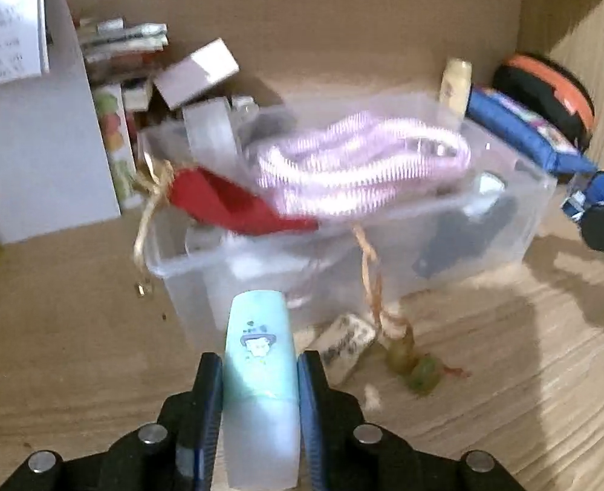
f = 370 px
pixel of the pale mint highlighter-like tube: (x=261, y=363)
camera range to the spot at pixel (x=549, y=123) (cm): 36.3
